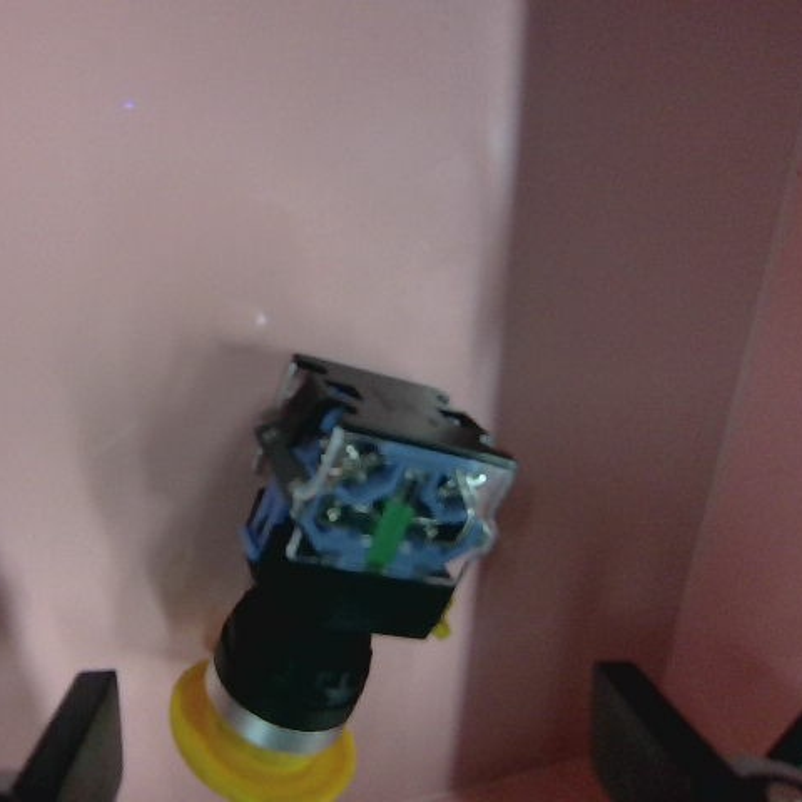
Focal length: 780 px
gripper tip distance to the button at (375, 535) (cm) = 5
